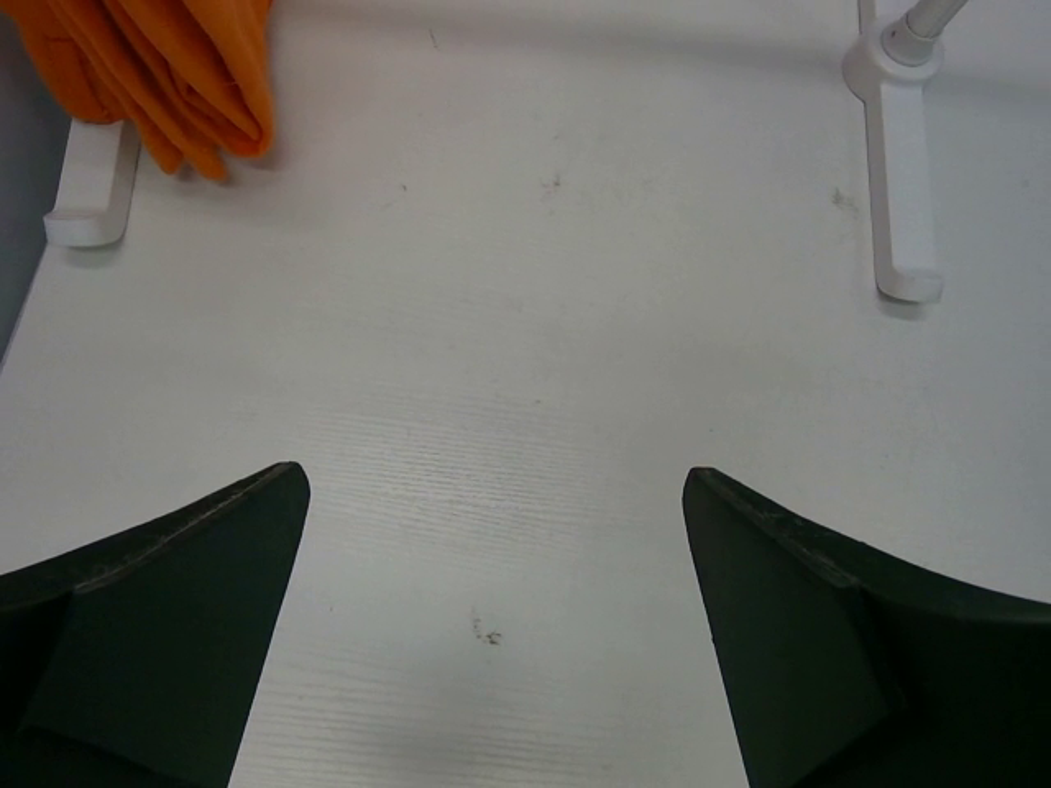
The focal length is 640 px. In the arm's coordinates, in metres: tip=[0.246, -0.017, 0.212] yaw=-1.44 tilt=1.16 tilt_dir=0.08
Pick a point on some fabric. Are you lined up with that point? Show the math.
Fabric: at (173, 66)
Where the gripper would land, going straight down: (468, 540)
Offset right in the picture: about -0.140 m
Offset up in the picture: about 0.198 m
Picture right, in the arm's axes = (cos(yaw), sin(yaw)) = (cos(-1.44), sin(-1.44)) = (0.130, -0.991)
Picture up, in the arm's axes = (-sin(yaw), cos(yaw)) = (0.991, 0.130)
Move = offset right * picture right + offset up * picture up = -0.140 * (0.130, -0.991) + 0.198 * (0.991, 0.130) = (0.178, 0.164) m
Target = tip + move = (0.246, -0.017) + (0.178, 0.164) = (0.424, 0.147) m
Length of the move = sqrt(0.178^2 + 0.164^2) = 0.242 m
Lined up (within 0.02 m)? 0.242 >= 0.02, so no
